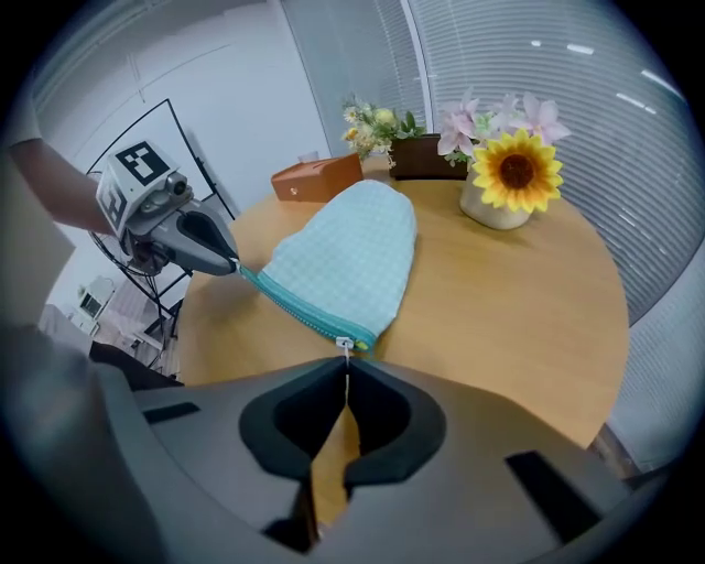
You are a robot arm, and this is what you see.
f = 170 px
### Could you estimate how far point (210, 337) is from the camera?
0.181 meters.

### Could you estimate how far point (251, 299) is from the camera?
0.212 meters.

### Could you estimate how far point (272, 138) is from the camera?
1.171 meters.

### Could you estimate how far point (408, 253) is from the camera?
0.176 meters.

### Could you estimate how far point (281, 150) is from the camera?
1.273 meters.

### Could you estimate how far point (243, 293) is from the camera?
0.224 meters.

